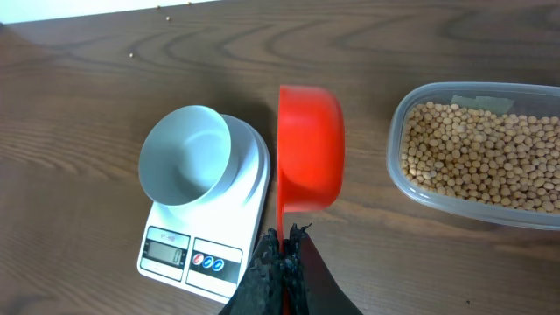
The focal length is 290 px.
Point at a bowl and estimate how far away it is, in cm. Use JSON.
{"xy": [187, 163], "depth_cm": 36.2}
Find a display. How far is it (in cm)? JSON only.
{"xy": [162, 252], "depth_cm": 35.6}
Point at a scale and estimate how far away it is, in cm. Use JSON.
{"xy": [199, 237], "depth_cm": 34.4}
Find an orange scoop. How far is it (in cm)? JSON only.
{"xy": [310, 156], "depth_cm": 9.5}
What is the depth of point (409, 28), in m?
0.376
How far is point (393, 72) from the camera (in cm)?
36.3
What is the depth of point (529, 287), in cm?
25.4
